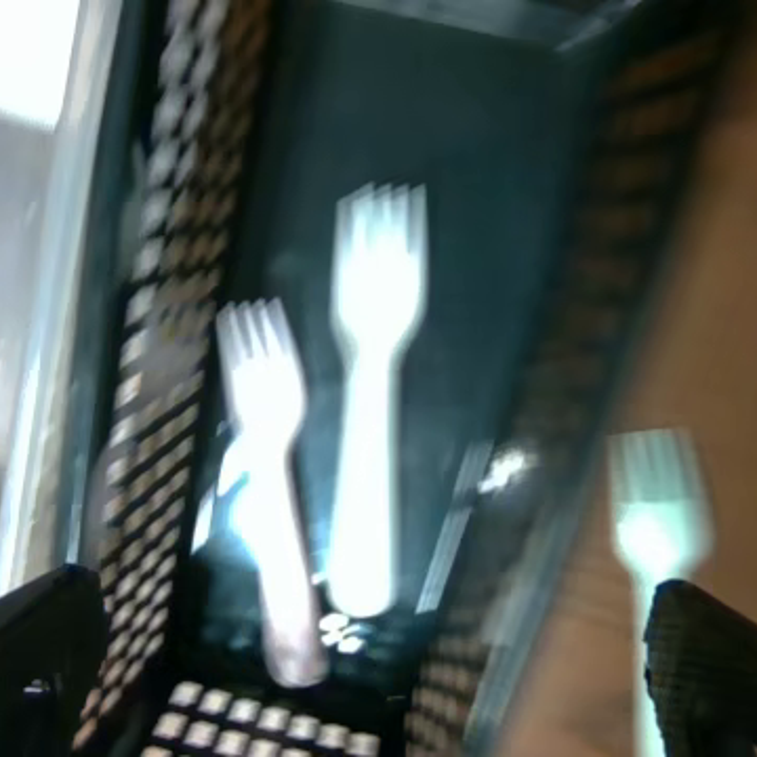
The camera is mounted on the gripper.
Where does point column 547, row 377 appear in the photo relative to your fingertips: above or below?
In the photo, point column 547, row 377 is above the fingertips.
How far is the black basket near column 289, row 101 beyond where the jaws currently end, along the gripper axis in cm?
I'd say 16.5 centimeters.
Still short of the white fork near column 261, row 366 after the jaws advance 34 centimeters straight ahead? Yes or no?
No.
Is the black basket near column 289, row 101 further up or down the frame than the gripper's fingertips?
In the frame, the black basket near column 289, row 101 appears further up.
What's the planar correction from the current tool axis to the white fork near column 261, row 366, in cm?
The in-plane displacement from the gripper axis to the white fork near column 261, row 366 amounts to 4.0 centimeters to the left and 2.8 centimeters down.
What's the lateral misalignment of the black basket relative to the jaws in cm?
Just about 2.7 centimeters to the left.
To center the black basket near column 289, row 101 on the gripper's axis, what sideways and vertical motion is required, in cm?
It's 2.7 centimeters to the left and 6.0 centimeters up.
